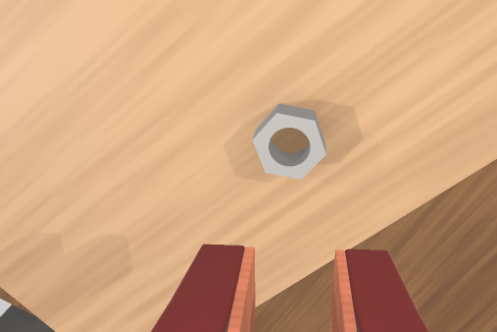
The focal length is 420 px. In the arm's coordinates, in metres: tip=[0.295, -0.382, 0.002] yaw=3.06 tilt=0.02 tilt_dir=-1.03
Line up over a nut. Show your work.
Nut: at (284, 159)
Going straight down, the gripper lands at: (301, 138)
Error right in the image ~ -0.005 m
Error up in the image ~ -0.006 m
Image right, in the arm's axes = (cos(yaw), sin(yaw)) = (cos(3.06), sin(3.06)) = (-0.997, 0.082)
Image up, in the arm's axes = (-sin(yaw), cos(yaw)) = (-0.082, -0.997)
Move = error right * image right + error up * image up = -0.005 * (-0.997, 0.082) + (-0.006) * (-0.082, -0.997) = (0.005, 0.006) m
Target = tip + move = (0.295, -0.382) + (0.005, 0.006) = (0.300, -0.376) m
Distance to move = sqrt(0.005**2 + 0.006**2) = 0.008 m
Lined up before moving (within 0.02 m)? 0.008 < 0.02, so yes
